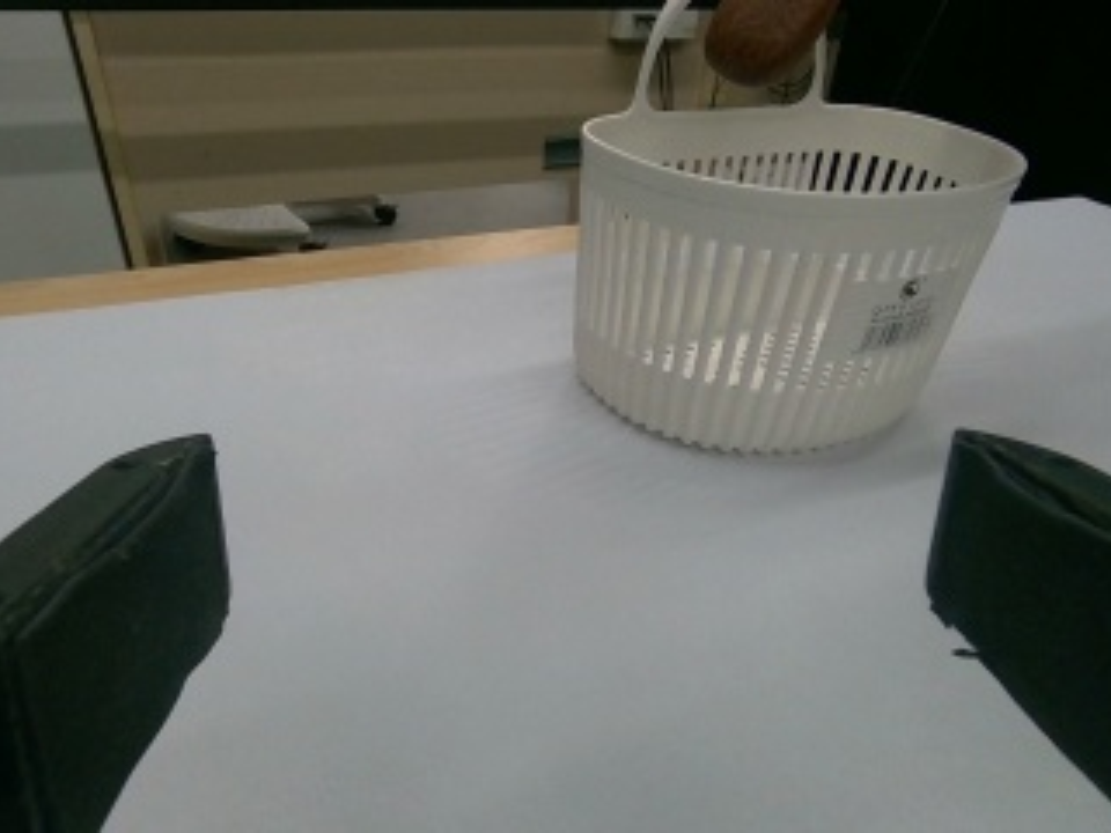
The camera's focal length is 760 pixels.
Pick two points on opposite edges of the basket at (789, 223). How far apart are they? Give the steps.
True span ≈ 14.4 cm
Edge pixels: (585, 165), (947, 335)
Span in the image = √((947 - 585)² + (335 - 165)²) = 400 px
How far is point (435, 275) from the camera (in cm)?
41.2
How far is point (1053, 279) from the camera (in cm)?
43.7
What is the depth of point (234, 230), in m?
1.83
